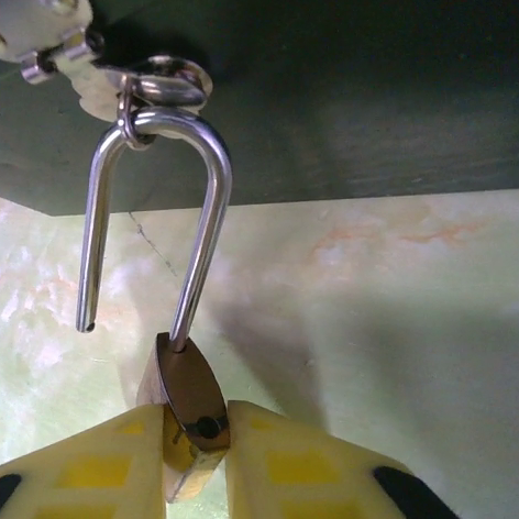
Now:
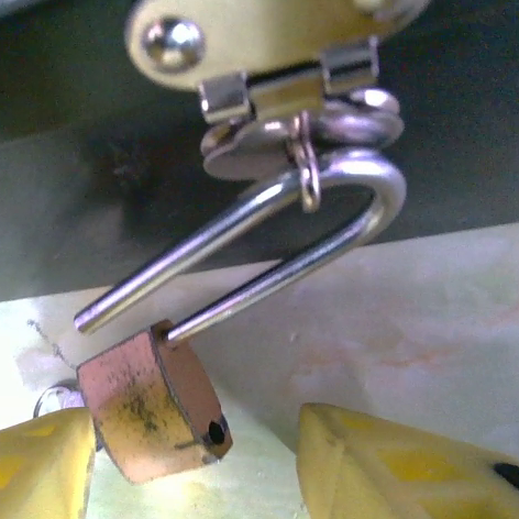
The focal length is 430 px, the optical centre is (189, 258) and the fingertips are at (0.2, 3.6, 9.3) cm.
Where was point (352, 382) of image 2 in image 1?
[371, 256]
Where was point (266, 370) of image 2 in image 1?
[295, 245]
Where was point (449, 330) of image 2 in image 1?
[481, 205]
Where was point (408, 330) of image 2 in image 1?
[436, 207]
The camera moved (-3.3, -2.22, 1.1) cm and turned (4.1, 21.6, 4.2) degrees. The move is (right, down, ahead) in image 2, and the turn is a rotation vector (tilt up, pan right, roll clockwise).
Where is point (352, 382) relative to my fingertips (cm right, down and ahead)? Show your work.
Same point in image 1: (371, 256)
Lens distortion: small
Corrected for the turn = (371, 256) rotated by (-4.1, -21.6, -4.2) degrees = (200, 279)
Shift in x = 200 - 352 = -152 px
Pixels from centre = 200 - 189 = 11 px
Depth = (focal length * move right - pixels from centre * move ahead) / shift = (430 * (-3.3) - 11 * 1.1) / (-152) = (-1419 - 12.1) / (-152) = -1431.1 / (-152) = 9.4 cm
Right of the camera = (x - centre x) * depth / focal length = (352 - 189) * 9.4 / 430 = 3.6 cm
Down from the camera = (y - centre y) * depth / focal length = (382 - 258) * 9.4 / 430 = 2.7 cm
Offset = (right, down, depth) - fingertips = (3.6, 2.7, 9.4) - (0.2, 3.6, 9.3) = (3.4, -0.9, 0.1) cm
Between the fingers? maybe
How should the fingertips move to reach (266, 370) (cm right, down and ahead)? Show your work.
Same point in image 1: (295, 245)
Lens distortion: small
Corrected for the turn = (295, 245) rotated by (-4.1, -21.6, -4.2) degrees = (130, 274)
Shift in x = 130 - 266 = -136 px
Pixels from centre = 130 - 189 = -59 px
Depth = (focal length * move right - pixels from centre * move ahead) / shift = (430 * (-3.3) - (-59) * 1.1) / (-136) = (-1419 - (-64.9)) / (-136) = -1354.1 / (-136) = 10.0 cm
Right of the camera = (x - centre x) * depth / focal length = (266 - 189) * 10.0 / 430 = 1.8 cm
Down from the camera = (y - centre y) * depth / focal length = (370 - 258) * 10.0 / 430 = 2.6 cm
Offset = (right, down, depth) - fingertips = (1.8, 2.6, 10.0) - (0.2, 3.6, 9.3) = (1.6, -1.0, 0.7) cm
Between the fingers? maybe
